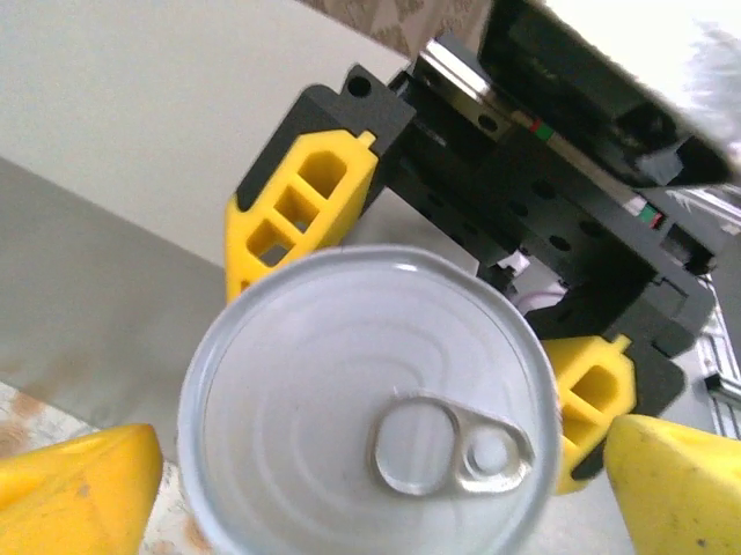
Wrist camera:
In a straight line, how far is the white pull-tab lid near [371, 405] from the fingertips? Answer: 0.9cm
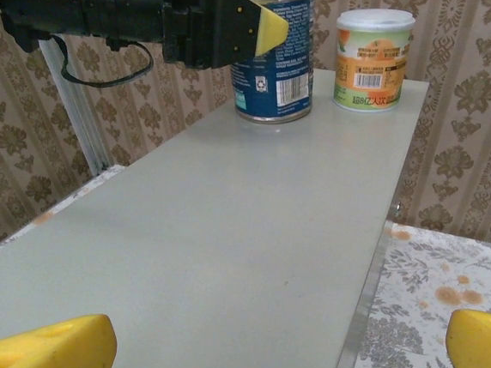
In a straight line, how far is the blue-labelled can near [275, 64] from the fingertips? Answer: 26.3cm
